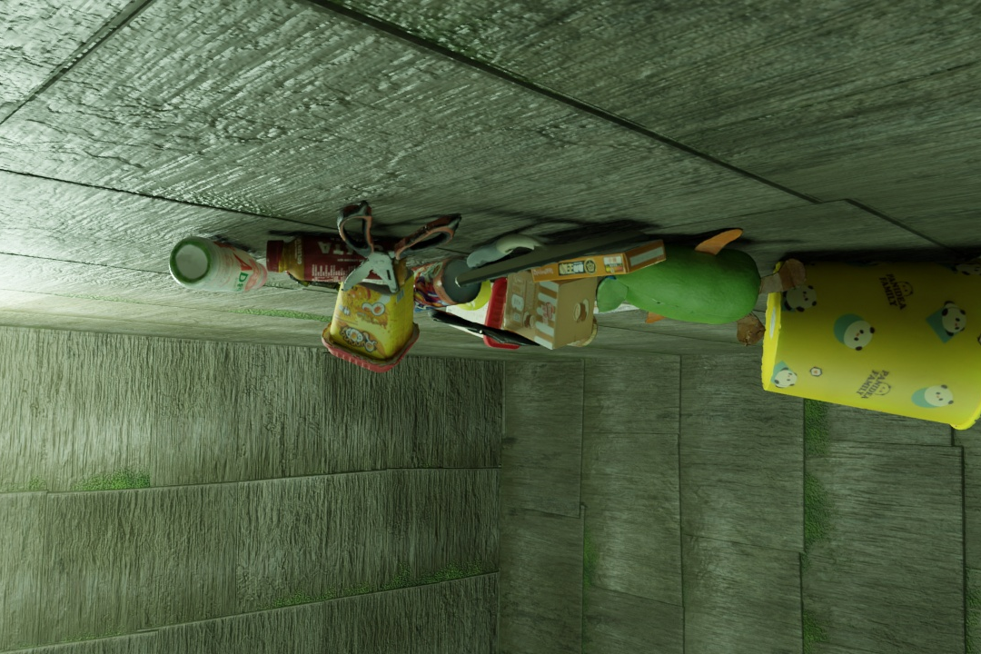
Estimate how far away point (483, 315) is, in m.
1.347
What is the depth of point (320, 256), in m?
1.030
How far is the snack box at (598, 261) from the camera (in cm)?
99.2
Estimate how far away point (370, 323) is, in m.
1.082
